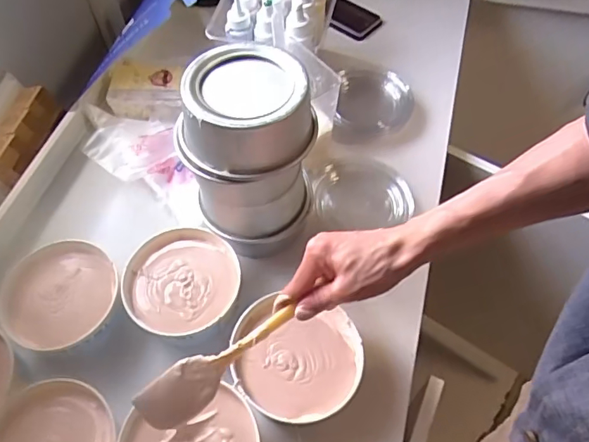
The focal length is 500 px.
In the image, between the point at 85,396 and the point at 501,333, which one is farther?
the point at 501,333

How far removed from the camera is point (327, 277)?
0.492 metres

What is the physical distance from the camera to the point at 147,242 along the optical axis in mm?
695

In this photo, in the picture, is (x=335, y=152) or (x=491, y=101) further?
(x=491, y=101)

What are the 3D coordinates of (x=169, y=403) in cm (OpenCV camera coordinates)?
(-12.6, 18.2, 49.7)

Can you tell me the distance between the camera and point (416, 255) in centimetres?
46.5

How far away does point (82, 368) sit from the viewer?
63.2 cm

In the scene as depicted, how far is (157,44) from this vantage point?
0.865 m

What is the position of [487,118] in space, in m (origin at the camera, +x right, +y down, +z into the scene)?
(0.478, -0.259, 1.291)

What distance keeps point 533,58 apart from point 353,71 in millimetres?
577

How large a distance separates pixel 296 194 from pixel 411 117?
313mm

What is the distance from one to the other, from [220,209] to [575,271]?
1236 mm

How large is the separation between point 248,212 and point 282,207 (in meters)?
0.045

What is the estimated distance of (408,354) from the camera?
66.7 cm

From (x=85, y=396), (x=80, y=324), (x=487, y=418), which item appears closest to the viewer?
(x=85, y=396)

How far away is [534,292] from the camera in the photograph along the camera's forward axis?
1498 mm

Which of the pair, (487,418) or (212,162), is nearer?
(212,162)

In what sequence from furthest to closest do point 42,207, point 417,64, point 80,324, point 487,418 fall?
point 487,418, point 417,64, point 42,207, point 80,324

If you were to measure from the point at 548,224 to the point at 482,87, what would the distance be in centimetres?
45.4

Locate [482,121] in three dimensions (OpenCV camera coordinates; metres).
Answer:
(0.465, -0.250, 1.294)

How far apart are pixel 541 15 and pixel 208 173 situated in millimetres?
1025

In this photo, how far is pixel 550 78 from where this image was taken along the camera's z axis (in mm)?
1293

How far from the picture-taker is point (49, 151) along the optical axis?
2.651 ft
